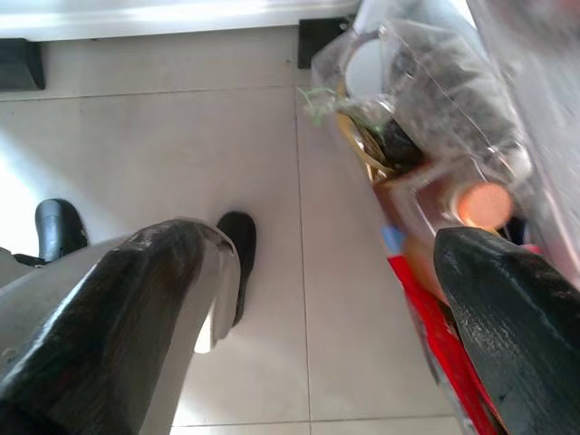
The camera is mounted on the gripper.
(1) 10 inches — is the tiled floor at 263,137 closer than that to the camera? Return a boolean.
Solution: False
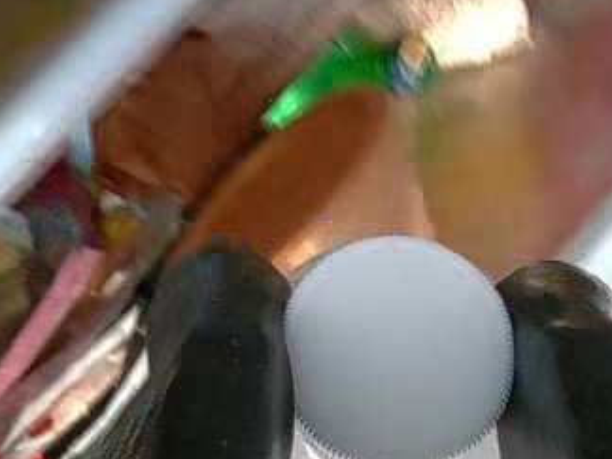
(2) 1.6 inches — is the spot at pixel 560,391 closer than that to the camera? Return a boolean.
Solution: False
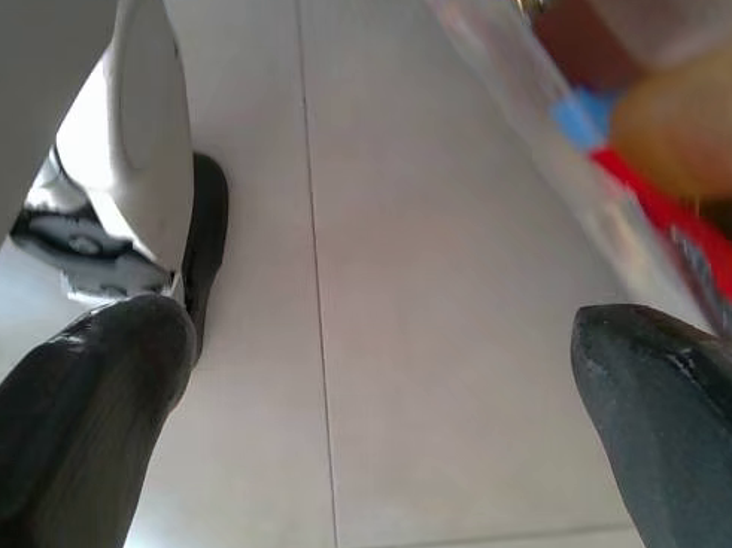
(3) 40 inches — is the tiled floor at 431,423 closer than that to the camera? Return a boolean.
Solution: True
